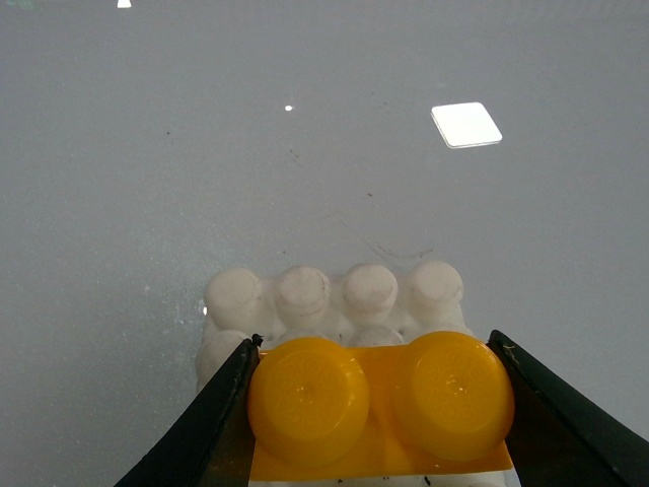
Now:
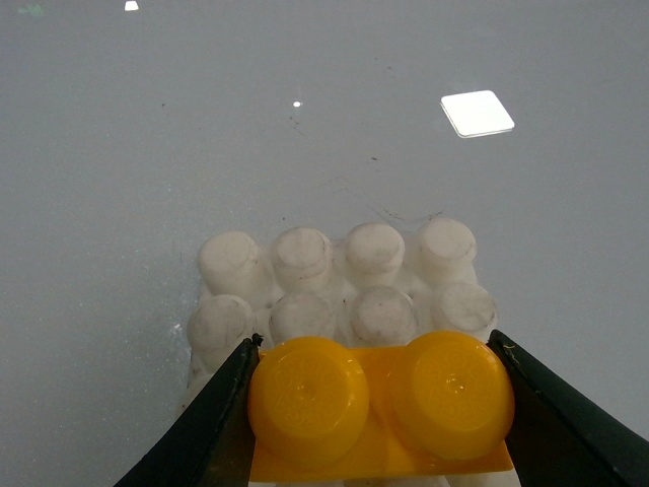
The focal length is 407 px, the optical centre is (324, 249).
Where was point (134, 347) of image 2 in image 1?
[141, 375]
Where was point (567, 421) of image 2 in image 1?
on the gripper
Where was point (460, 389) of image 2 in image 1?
moved
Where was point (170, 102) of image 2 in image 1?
[175, 132]
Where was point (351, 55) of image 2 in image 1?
[348, 89]
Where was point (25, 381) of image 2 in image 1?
[37, 408]
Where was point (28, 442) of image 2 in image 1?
[40, 468]
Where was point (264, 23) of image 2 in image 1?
[265, 54]
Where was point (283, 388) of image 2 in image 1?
moved
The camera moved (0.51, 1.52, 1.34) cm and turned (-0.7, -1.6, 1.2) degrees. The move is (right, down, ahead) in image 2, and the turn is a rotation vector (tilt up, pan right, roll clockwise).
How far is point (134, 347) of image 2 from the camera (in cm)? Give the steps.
Same point in image 1: (141, 375)
Lens distortion: small
Without the rotation = (141, 375) rotated by (0.7, 1.6, -1.2) degrees = (158, 372)
Disparity in y = 372 - 347 = 25 px
Pixels from centre = 372 - 249 = 123 px
Depth = (focal length * move down - pixels from centre * move ahead) / disparity = (407 * 1.52 - 123 * 1.34) / 25 = (618.64 - 164.82) / 25 = 453.82 / 25 = 18.2 cm
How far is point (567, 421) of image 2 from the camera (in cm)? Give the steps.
Same point in image 1: it moves with the camera, so can't triangulate
Depth ~ 7.0 cm
